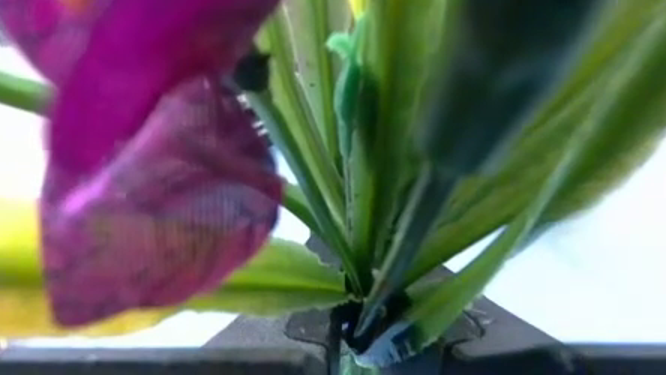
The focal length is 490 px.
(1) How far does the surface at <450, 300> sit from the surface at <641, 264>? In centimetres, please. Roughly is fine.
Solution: around 35 centimetres
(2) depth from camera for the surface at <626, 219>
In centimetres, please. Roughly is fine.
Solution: around 38 centimetres
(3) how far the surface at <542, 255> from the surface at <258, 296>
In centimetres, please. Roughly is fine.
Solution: around 34 centimetres
